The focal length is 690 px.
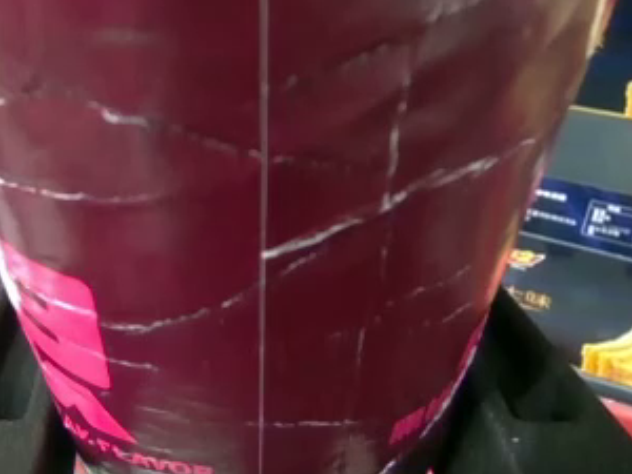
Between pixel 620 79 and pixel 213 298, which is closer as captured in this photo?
pixel 213 298

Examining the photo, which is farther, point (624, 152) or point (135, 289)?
point (624, 152)

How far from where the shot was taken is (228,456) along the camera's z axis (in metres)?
0.081

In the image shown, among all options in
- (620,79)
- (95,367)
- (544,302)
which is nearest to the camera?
(95,367)

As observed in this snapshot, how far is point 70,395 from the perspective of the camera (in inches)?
3.12

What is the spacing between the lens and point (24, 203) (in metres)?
0.058

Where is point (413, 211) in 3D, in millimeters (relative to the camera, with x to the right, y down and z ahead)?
(8, -2, 61)

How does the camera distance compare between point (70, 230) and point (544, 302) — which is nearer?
point (70, 230)

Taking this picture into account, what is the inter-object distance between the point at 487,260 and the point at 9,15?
51 millimetres

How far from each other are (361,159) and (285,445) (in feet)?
0.132

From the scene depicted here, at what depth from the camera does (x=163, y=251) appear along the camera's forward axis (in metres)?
0.059

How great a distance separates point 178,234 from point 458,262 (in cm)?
2.8

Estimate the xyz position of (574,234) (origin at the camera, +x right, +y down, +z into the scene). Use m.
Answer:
(0.103, -0.001, 0.303)

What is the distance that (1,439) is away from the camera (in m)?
0.078

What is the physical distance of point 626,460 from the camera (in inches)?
3.36

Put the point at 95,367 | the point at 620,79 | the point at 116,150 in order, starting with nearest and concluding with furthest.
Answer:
the point at 116,150, the point at 95,367, the point at 620,79

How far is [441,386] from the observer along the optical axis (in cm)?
8.7

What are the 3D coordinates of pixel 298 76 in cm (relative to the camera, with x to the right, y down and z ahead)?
(-0.1, -1.1, 4.9)

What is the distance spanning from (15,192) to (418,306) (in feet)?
0.132

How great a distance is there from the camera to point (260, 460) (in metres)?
0.082

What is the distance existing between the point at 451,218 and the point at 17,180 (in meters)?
0.038

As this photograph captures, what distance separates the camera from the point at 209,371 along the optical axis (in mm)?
70
